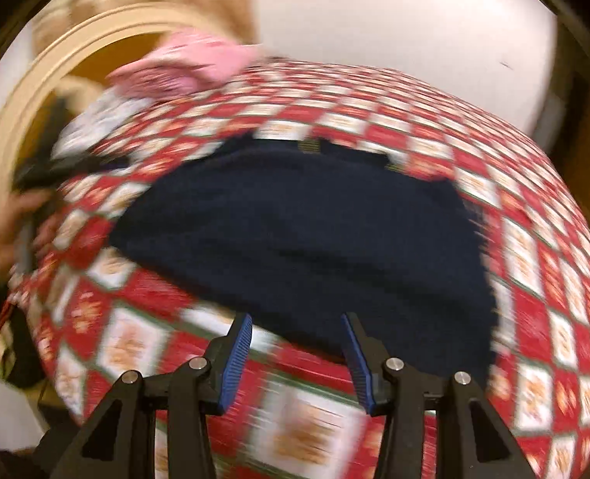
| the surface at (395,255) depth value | 23.5cm |
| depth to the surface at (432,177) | 35.2cm |
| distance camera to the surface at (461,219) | 26.1cm |
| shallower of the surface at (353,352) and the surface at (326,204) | the surface at (353,352) |
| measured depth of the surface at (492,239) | 27.1cm |
